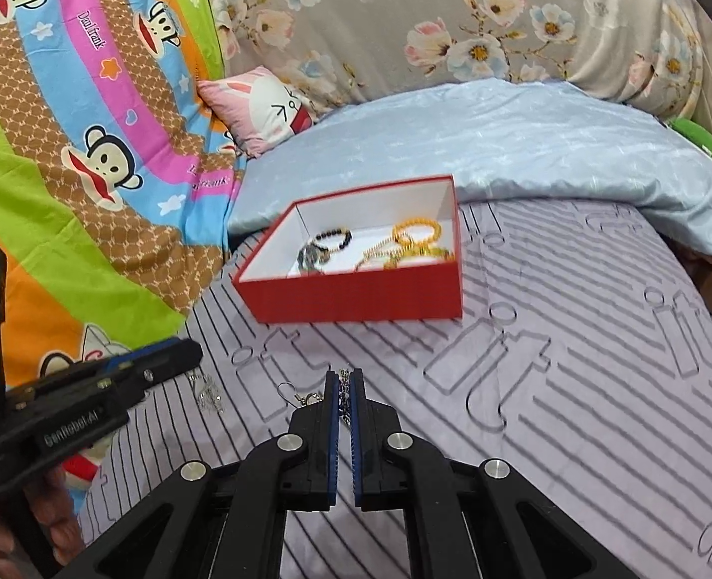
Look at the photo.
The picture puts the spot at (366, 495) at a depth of 6 centimeters.
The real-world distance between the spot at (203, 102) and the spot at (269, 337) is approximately 95 centimeters.
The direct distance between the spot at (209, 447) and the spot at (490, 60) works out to 128 centimeters.
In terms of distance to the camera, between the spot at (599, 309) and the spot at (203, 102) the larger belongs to the spot at (203, 102).
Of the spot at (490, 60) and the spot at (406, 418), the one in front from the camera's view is the spot at (406, 418).
